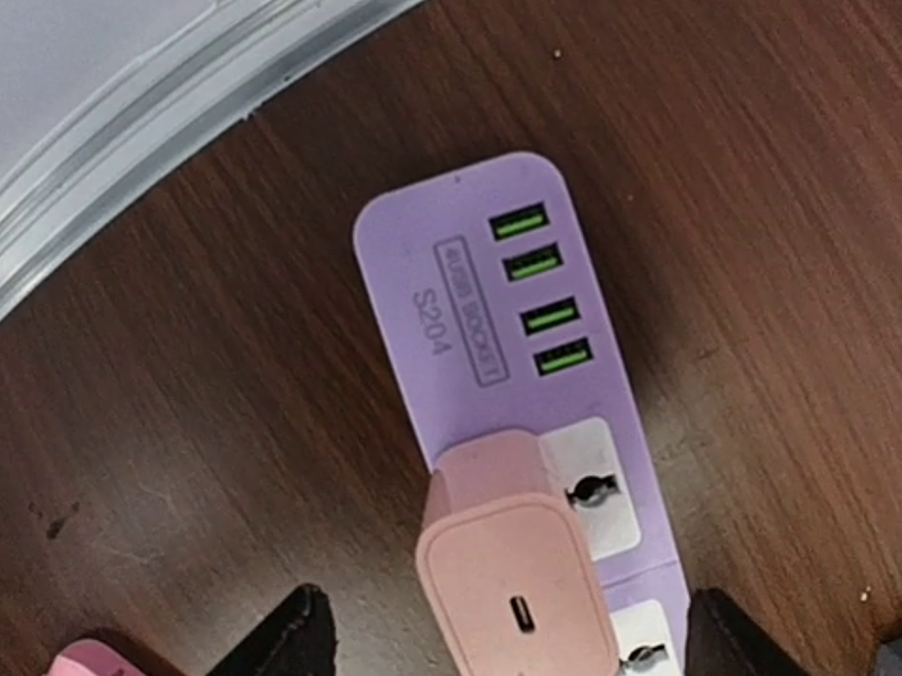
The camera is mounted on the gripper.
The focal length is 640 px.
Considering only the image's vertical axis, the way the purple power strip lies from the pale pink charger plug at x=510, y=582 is up.
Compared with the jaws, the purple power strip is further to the left in the image.
